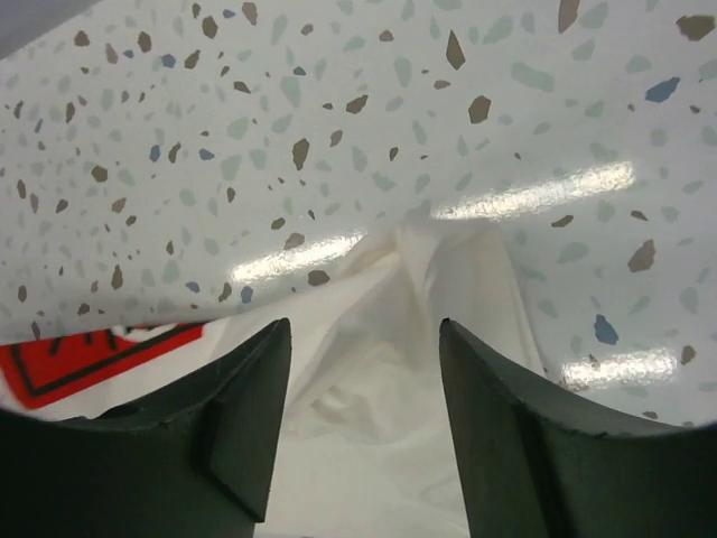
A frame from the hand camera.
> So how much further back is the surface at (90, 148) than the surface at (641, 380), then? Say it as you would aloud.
Fourteen centimetres.
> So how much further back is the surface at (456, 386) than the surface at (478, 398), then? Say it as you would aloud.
Two centimetres.
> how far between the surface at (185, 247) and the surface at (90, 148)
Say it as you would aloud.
Fifteen centimetres.
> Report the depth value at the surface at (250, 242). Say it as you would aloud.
Thirty-seven centimetres.
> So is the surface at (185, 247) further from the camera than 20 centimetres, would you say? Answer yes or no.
Yes.
